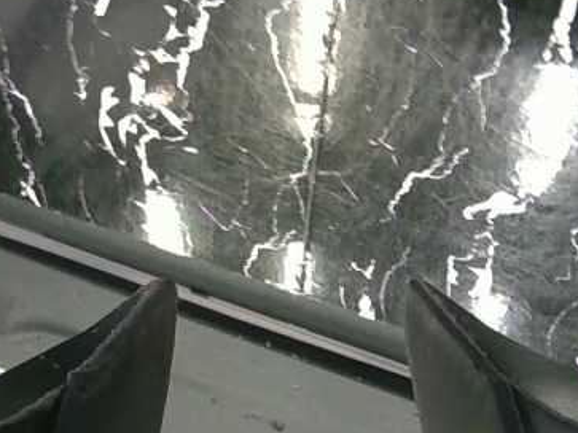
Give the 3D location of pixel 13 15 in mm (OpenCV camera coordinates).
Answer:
(-124, -91, 280)

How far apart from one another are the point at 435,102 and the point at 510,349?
14.0 cm

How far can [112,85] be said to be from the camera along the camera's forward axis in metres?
0.28

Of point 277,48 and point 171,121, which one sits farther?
point 171,121

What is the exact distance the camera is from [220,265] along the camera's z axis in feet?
1.03

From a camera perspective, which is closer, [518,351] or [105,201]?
[518,351]

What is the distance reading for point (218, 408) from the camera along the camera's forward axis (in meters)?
0.37

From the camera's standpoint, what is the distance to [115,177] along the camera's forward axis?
1.015 ft

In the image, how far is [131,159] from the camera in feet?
0.98

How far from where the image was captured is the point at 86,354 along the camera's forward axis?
0.10 m

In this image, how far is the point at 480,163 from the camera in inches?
9.01

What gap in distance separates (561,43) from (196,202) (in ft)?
0.56

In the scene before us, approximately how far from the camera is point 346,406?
0.33 metres

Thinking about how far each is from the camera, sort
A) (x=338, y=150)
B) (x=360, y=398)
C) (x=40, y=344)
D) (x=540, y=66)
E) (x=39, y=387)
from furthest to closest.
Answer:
(x=40, y=344) → (x=360, y=398) → (x=338, y=150) → (x=540, y=66) → (x=39, y=387)

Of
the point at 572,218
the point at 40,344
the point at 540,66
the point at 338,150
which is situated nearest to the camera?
the point at 540,66

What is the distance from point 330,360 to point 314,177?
4.28 inches

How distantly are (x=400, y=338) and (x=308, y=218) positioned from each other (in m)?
0.07

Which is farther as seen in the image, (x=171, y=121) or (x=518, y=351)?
(x=171, y=121)

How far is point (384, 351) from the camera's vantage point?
1.003 ft

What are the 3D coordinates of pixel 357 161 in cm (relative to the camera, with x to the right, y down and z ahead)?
(2.7, -2.2, 25.0)

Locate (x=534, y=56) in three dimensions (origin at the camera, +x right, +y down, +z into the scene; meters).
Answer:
(0.080, -0.052, 0.202)

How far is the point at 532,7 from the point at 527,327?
0.432ft

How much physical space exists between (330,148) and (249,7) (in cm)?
6.3
